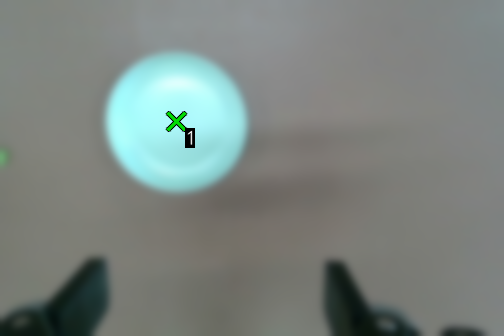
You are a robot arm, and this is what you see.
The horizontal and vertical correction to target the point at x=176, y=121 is 8.5 cm left and 3.4 cm up.
